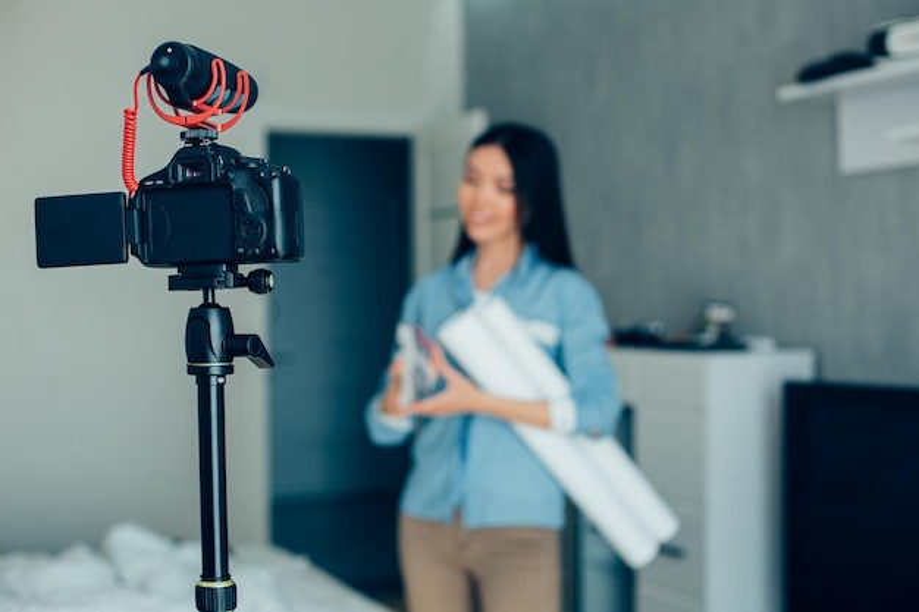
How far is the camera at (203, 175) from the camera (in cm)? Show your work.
Edges: (34, 200), (301, 200)
Real size ≈ 26.1 cm
Size in the image = 301 - 34 = 267 px
Focal length ≈ 1040 px
Depth = focal length · real size / size in the image = 1040 · 26.1 / 267 = 101.7 cm
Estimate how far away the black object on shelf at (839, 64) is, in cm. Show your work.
Edges: (795, 77), (872, 57)
Real size ≈ 17.3 cm
Size in the image = √((872 - 795)² + (77 - 57)²) = 80 px
Depth = focal length · real size / size in the image = 1040 · 17.3 / 80 = 224.9 cm
